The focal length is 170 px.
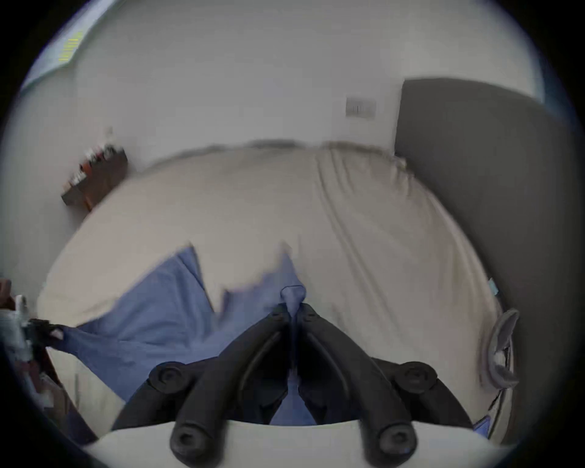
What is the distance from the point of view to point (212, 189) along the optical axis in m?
0.621

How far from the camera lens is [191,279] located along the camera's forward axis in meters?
0.330

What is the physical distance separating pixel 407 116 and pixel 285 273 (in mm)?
1042

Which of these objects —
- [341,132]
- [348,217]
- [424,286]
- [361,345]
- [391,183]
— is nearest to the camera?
[361,345]

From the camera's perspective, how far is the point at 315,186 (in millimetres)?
596

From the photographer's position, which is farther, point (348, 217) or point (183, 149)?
point (183, 149)

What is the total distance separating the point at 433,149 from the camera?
0.530m

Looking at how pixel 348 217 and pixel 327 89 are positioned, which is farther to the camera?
pixel 327 89

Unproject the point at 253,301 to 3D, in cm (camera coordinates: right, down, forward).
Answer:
(-7.2, 12.4, 30.2)

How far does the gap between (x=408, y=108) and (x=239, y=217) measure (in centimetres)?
103.6

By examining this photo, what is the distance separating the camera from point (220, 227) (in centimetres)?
45.7

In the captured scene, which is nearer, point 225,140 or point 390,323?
point 390,323

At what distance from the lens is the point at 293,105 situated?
0.841 m

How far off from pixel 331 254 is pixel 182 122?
1.324 meters

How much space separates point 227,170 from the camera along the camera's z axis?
754 millimetres

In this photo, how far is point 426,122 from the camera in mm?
529

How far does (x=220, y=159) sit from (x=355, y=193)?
2.535 feet

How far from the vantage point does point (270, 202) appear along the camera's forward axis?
0.532 meters

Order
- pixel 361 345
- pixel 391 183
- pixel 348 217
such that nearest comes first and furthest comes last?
pixel 361 345 → pixel 348 217 → pixel 391 183

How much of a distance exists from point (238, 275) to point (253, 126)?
3.244ft

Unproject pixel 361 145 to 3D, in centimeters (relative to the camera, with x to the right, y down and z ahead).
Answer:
(44.6, -57.3, 96.6)

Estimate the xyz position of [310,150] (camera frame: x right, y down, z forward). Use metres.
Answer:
(0.102, -0.480, 0.915)

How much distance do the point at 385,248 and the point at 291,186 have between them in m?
0.376
